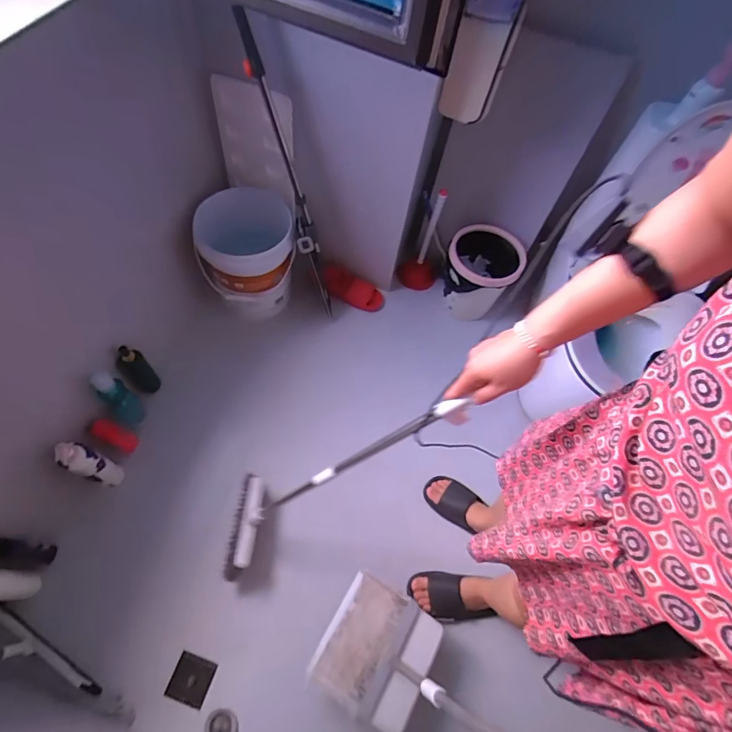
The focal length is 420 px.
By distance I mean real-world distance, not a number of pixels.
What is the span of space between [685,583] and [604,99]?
1422mm

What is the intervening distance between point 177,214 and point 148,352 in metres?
0.611

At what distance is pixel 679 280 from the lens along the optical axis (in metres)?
0.430

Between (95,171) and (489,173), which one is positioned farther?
(489,173)

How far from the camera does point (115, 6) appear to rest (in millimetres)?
697

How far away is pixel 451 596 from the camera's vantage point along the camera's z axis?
116.3 cm

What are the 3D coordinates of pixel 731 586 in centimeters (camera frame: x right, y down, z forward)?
(25.4, 15.3, 30.2)

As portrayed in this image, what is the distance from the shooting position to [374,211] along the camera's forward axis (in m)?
1.481

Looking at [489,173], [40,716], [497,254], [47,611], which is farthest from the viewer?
[497,254]

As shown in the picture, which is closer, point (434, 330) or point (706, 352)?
point (706, 352)

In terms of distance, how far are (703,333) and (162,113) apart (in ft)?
3.748

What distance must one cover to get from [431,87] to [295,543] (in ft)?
4.471

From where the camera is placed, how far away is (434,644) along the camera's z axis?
99.8cm

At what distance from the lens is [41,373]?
1.494 meters

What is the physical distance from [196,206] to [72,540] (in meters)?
1.079

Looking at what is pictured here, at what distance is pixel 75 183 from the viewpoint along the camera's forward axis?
1.108 m

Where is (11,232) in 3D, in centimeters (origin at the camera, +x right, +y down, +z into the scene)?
(-101.3, -38.3, 117.0)

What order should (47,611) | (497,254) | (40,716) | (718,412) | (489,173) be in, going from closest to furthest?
(718,412)
(40,716)
(47,611)
(489,173)
(497,254)

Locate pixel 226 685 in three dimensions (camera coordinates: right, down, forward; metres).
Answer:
(-0.363, 0.829, 1.087)

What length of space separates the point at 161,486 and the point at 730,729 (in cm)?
142.6

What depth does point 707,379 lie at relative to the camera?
286mm

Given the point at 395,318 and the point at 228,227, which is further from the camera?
the point at 395,318

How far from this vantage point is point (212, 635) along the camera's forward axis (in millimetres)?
1157
